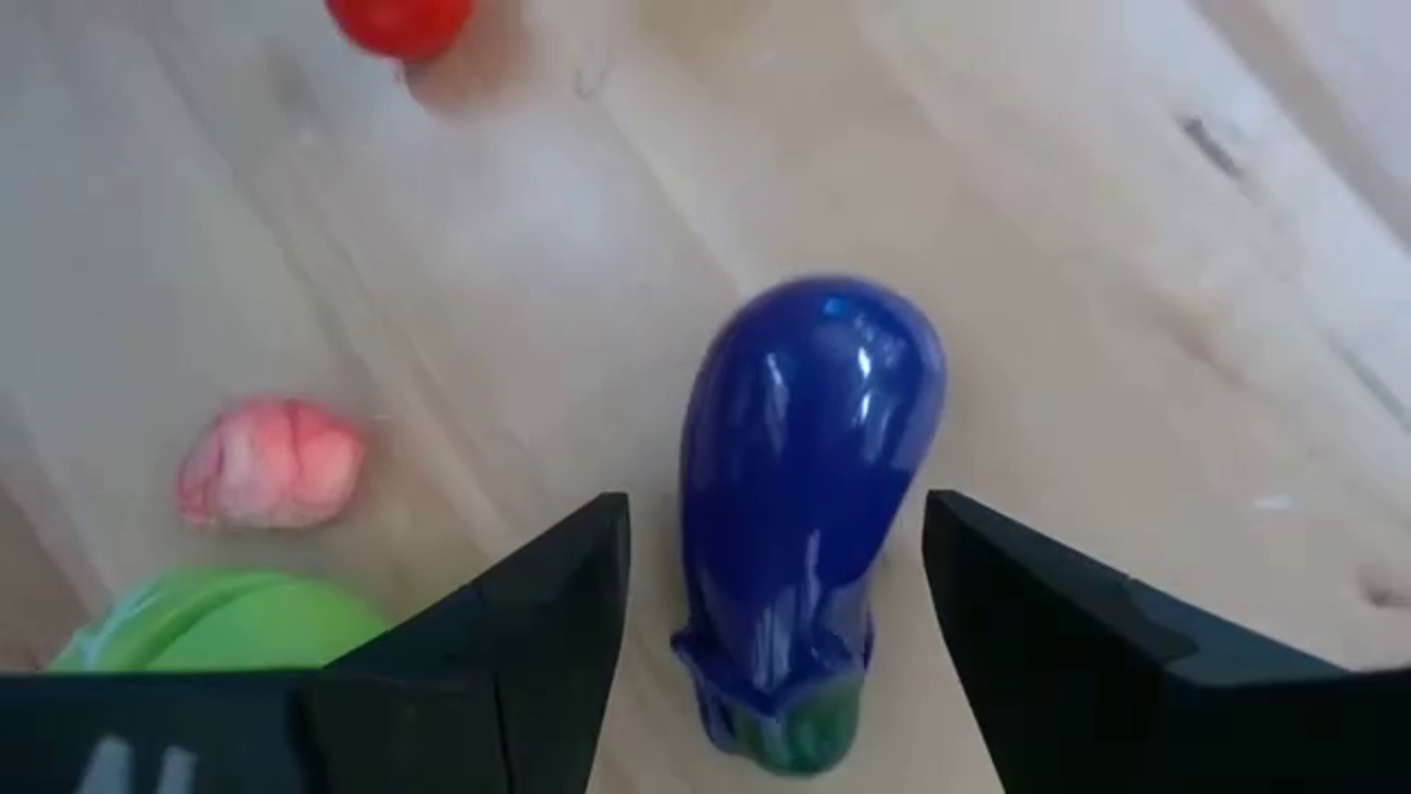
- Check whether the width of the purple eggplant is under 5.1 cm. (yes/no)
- Yes
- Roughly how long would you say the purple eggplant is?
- 7.0 cm
